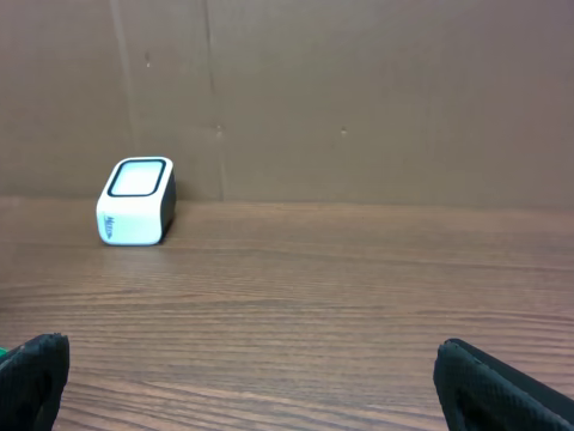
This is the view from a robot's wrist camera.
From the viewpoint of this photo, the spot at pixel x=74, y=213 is sixty-one centimetres away.
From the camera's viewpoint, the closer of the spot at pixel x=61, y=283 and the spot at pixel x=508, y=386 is the spot at pixel x=508, y=386.
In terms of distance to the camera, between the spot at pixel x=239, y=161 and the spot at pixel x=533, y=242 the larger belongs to the spot at pixel x=239, y=161.
